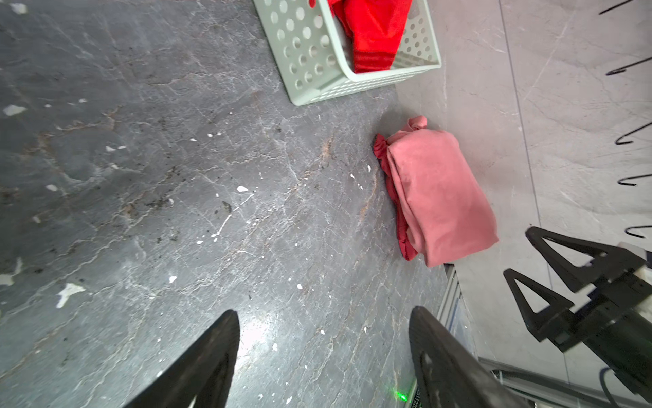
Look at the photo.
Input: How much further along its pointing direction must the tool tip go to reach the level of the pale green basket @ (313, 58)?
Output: 17.2 centimetres
